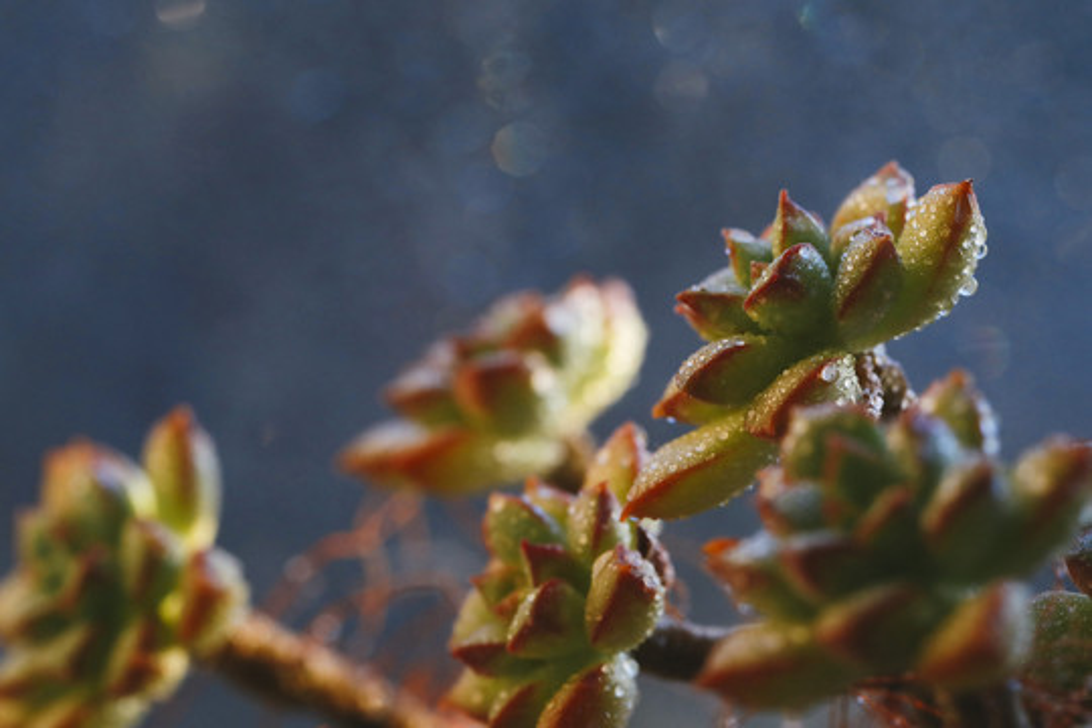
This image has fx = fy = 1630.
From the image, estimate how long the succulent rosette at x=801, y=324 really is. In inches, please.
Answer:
Approximately 1.6 inches.
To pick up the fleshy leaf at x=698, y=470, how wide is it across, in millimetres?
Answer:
Something like 6 millimetres.
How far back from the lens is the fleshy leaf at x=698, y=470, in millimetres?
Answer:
Maybe 138 millimetres.
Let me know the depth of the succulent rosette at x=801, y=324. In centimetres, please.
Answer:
About 13.9 centimetres from the camera.
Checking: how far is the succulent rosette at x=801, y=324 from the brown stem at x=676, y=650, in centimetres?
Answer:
Looks like 3.3 centimetres.
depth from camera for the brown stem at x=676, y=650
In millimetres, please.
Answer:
That's 150 millimetres.
